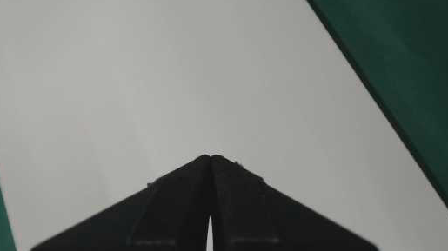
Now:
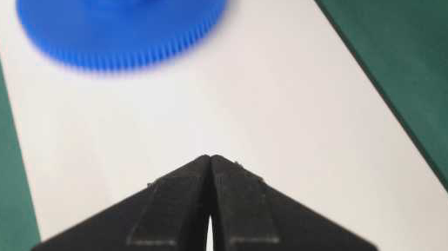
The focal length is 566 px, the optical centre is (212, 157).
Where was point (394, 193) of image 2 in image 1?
[380, 188]
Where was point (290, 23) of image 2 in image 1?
[275, 7]
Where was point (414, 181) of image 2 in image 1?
[401, 175]
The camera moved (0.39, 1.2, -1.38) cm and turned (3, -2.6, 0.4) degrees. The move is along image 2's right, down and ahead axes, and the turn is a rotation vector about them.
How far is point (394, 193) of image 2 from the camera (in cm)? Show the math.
Match in image 1: (380, 188)
Lens distortion: small
With the camera's turn undone = (380, 188) rotated by (-3, 2.6, -0.4) degrees = (409, 217)
Shift in y = 217 - 193 = 24 px
Pixels from centre = 217 - 157 = 60 px
Depth = (focal length * move down - pixels from centre * move ahead) / shift = (566 * 1.2 - 60 * (-1.38)) / 24 = (679.2 - (-82.8)) / 24 = 762 / 24 = 31.8 cm
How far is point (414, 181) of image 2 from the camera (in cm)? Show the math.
Match in image 1: (401, 175)
Lens distortion: small
With the camera's turn undone = (401, 175) rotated by (-3, 2.6, -0.4) degrees = (431, 204)
Shift in y = 204 - 181 = 23 px
Pixels from centre = 204 - 157 = 47 px
Depth = (focal length * move down - pixels from centre * move ahead) / shift = (566 * 1.2 - 47 * (-1.38)) / 23 = (679.2 - (-64.86)) / 23 = 744.06 / 23 = 32.4 cm
